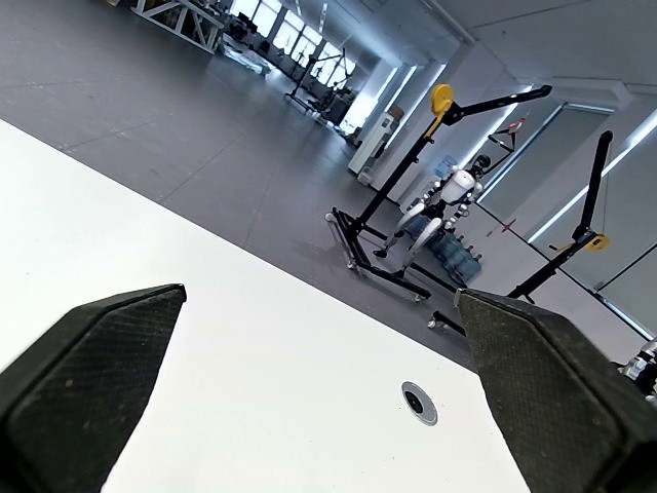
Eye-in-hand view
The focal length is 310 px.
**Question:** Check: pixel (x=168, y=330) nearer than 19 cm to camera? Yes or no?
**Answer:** Yes

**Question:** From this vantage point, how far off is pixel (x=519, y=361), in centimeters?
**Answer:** 6.9

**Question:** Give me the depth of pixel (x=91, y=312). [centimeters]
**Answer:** 6.6

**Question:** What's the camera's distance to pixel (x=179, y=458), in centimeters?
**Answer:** 21.0

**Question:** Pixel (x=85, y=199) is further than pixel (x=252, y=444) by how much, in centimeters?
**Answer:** 9.0

